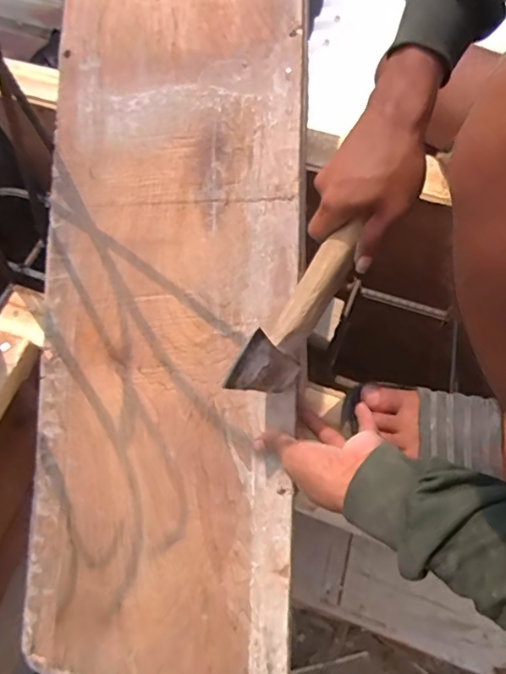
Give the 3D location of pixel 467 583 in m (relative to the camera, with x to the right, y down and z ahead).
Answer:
(0.134, 0.152, 0.344)

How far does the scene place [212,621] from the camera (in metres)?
0.521

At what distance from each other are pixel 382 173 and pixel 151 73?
312mm

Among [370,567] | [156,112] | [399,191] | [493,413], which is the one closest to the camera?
[399,191]

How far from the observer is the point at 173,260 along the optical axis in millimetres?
528

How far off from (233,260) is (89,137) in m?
0.239

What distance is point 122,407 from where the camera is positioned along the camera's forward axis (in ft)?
1.805

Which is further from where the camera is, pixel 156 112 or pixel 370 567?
pixel 370 567

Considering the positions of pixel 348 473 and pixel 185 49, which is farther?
pixel 185 49

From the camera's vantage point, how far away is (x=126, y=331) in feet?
1.797

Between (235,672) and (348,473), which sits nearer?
(348,473)

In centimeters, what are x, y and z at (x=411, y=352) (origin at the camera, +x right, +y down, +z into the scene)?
(29.9, 2.4, 97.4)

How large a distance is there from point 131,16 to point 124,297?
324mm

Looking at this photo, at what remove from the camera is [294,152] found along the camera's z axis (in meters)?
0.494

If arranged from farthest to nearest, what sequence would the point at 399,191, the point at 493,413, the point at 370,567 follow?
the point at 370,567, the point at 493,413, the point at 399,191

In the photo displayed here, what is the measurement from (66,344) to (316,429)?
0.292 m

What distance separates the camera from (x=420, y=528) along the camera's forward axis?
358 millimetres

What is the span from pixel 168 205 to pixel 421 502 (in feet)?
1.192

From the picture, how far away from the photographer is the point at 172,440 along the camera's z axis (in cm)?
53.0

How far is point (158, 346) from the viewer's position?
0.536 m

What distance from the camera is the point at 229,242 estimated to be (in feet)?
1.673

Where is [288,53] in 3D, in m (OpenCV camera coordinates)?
(0.037, -0.297, 0.493)

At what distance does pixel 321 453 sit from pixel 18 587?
29.89 inches
